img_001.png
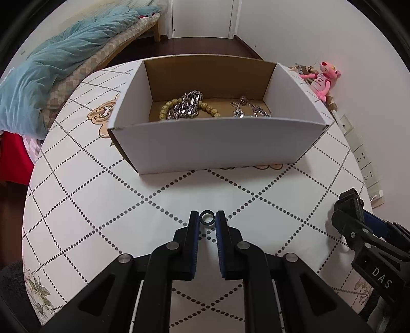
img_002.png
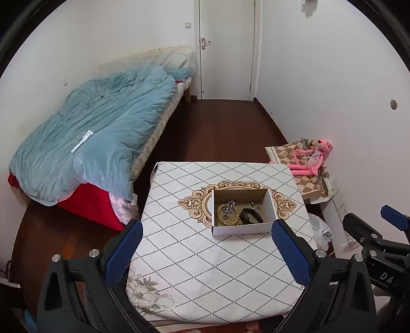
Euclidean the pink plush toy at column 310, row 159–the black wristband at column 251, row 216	71.6 cm
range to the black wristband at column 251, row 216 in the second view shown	47.7 cm
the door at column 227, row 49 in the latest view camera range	176.4 cm
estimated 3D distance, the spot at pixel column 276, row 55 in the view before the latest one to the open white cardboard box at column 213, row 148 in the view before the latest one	136.2 cm
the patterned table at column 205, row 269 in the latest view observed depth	36.9 cm
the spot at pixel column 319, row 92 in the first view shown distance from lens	48.4 cm
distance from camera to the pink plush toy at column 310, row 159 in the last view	87.6 cm
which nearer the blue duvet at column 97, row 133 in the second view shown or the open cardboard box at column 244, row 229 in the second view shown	the open cardboard box
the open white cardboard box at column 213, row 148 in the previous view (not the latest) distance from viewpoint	12.7 cm
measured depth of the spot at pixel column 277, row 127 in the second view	161.6 cm
